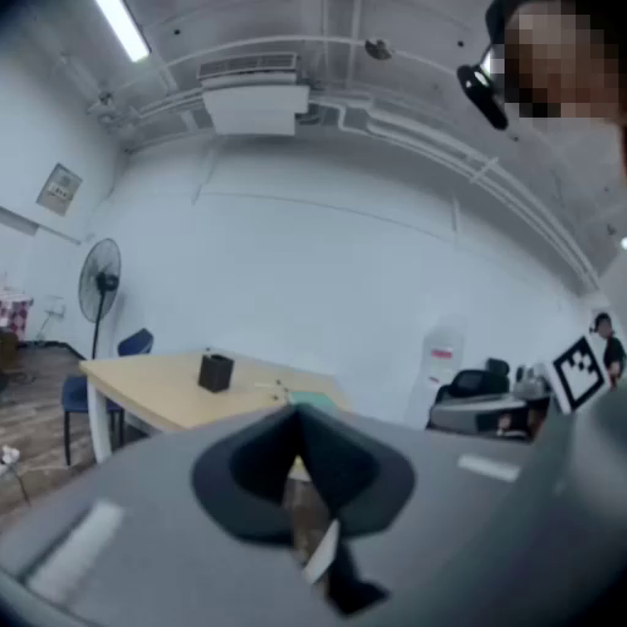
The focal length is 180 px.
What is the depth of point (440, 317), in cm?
127.8
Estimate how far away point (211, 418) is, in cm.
43.0
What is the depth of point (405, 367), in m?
1.27
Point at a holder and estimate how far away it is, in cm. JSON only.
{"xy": [214, 371], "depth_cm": 58.2}
